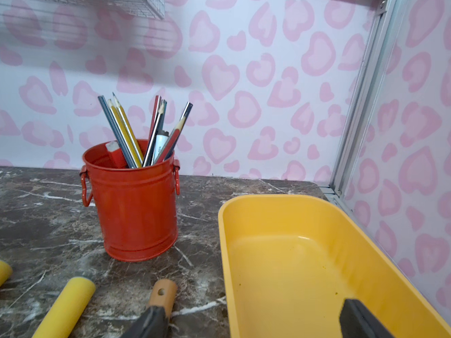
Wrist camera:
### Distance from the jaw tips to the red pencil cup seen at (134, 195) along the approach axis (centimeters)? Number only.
15.1

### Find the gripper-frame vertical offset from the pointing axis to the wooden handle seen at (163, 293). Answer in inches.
down: 3.7

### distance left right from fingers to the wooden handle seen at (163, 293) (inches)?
left: 3.4

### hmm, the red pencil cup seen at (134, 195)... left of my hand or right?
left

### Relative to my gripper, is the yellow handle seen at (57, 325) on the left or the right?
left

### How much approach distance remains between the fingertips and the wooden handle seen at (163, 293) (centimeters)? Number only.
9.2

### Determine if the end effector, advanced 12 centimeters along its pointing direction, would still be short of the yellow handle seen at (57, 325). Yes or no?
no

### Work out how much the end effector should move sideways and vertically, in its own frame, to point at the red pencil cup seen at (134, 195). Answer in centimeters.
left: 12.7, down: 2.6

